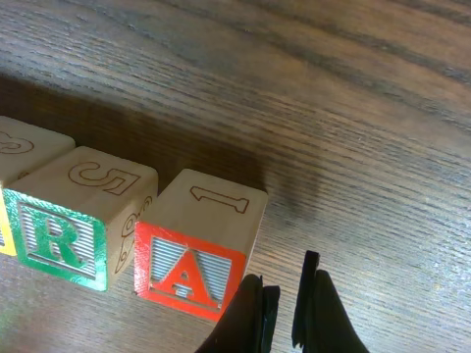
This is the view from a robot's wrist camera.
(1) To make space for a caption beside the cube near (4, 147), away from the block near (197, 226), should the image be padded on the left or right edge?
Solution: left
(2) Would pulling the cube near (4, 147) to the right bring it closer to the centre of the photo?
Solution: yes
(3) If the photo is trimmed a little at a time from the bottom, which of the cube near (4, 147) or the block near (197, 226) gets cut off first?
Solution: the block
